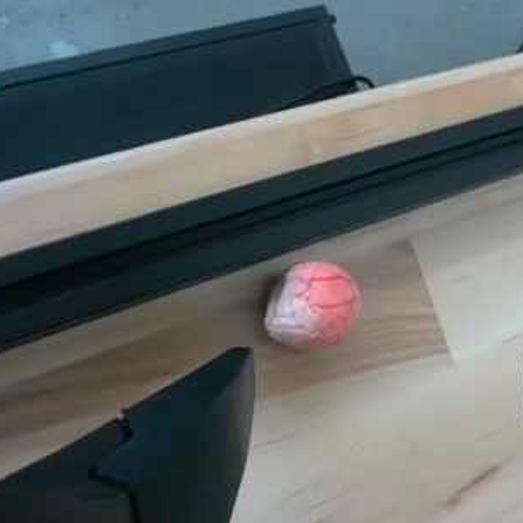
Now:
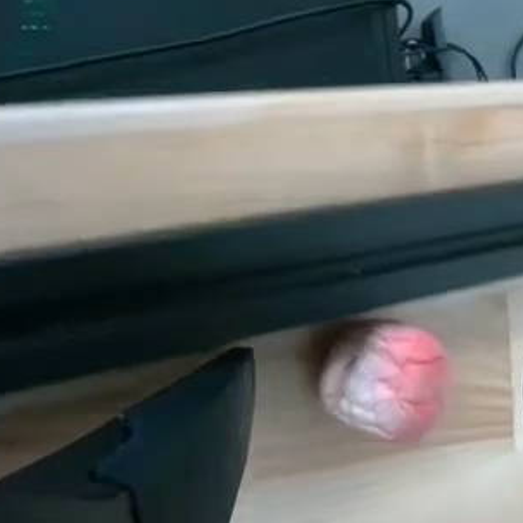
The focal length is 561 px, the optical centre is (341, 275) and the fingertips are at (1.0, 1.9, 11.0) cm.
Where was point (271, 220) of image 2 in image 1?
[196, 199]
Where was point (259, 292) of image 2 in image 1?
[200, 247]
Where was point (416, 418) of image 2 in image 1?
[329, 316]
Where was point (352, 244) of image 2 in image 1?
[257, 205]
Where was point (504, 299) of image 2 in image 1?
[409, 243]
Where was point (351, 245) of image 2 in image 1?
[252, 205]
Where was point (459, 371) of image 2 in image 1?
[383, 303]
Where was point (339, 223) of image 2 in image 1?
[243, 194]
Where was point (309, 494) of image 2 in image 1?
[280, 413]
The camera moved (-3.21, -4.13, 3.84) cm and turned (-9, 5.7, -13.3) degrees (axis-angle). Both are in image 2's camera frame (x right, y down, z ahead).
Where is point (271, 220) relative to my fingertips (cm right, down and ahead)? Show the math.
Same point in image 1: (196, 199)
Lens distortion: small
With the camera's turn undone = (196, 199) rotated by (9, -5.7, 13.3) degrees = (162, 63)
Shift in y = 63 - 220 = -157 px
Pixels from centre = 63 - 275 = -212 px
Depth = (focal length · move down - pixels from centre · move ahead) / shift = (561 · (-4.13) - (-212) · 3.84) / (-157) = (-2316.93 - (-814.08)) / (-157) = -1502.85 / (-157) = 9.6 cm
Right of the camera = (x - centre x) · depth / focal length = (271 - 341) · 9.6 / 561 = -1.2 cm
Down from the camera = (y - centre y) · depth / focal length = (220 - 275) · 9.6 / 561 = -0.9 cm
Offset = (right, down, depth) - fingertips = (-1.2, -0.9, 9.6) - (1.0, 1.9, 11.0) = (-2.2, -2.8, -1.4) cm
Is that point where the fingertips would close? no
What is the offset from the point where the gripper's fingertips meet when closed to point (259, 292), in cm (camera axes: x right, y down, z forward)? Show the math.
Same point in image 1: (200, 247)
Lens distortion: small
With the camera's turn undone = (200, 247) rotated by (9, -5.7, 13.3) degrees = (156, 115)
Shift in y = 115 - 292 = -177 px
Pixels from centre = 115 - 275 = -160 px
Depth = (focal length · move down - pixels from centre · move ahead) / shift = (561 · (-4.13) - (-160) · 3.84) / (-177) = (-2316.93 - (-614.4)) / (-177) = -1702.53 / (-177) = 9.6 cm
Right of the camera = (x - centre x) · depth / focal length = (259 - 341) · 9.6 / 561 = -1.4 cm
Down from the camera = (y - centre y) · depth / focal length = (292 - 275) · 9.6 / 561 = 0.3 cm
Offset = (right, down, depth) - fingertips = (-1.4, 0.3, 9.6) - (1.0, 1.9, 11.0) = (-2.4, -1.6, -1.4) cm
Is that point where the fingertips would close? no
